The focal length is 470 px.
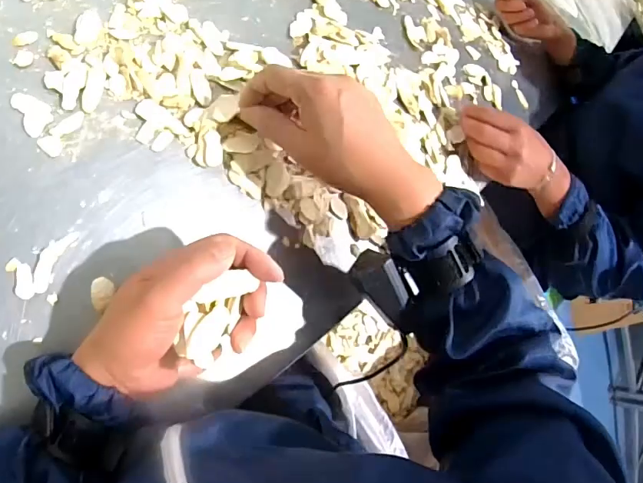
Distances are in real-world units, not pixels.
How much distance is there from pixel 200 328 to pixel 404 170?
0.179 m

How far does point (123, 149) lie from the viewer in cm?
34.9

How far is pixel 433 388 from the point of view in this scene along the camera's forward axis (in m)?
0.368

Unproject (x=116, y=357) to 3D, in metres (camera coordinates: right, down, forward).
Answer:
(-0.126, 0.071, 0.267)

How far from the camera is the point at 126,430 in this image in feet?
0.907

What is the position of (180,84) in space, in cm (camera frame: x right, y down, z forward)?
(-11.0, -13.4, 37.2)

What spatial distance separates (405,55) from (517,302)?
324 mm

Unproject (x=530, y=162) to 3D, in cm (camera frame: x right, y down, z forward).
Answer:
(24.0, -9.2, 49.3)

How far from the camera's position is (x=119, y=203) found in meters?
0.342

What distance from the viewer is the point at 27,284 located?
295 millimetres

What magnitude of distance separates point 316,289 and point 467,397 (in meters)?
0.166

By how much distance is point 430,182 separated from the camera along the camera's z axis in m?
0.344

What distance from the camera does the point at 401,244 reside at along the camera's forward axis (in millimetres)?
340

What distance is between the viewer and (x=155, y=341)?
0.905ft

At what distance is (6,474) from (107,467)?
7.0cm

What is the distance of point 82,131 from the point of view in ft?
1.092
